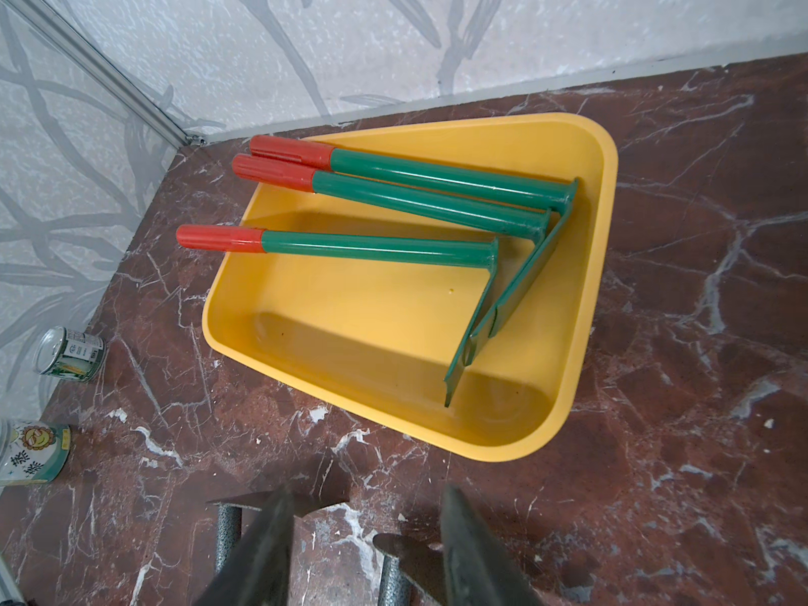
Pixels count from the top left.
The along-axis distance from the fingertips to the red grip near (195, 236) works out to 12.0 inches.
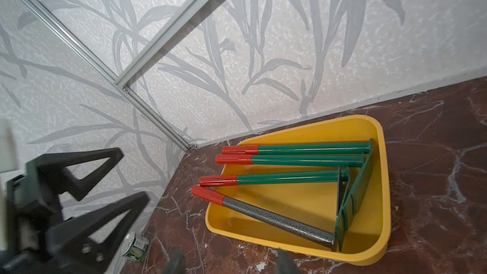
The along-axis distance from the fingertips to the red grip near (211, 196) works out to 12.0 inches.
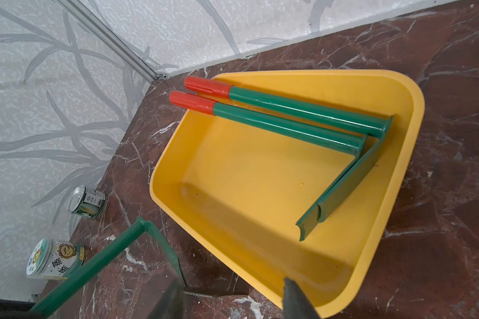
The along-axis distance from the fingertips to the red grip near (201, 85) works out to 14.1 inches.
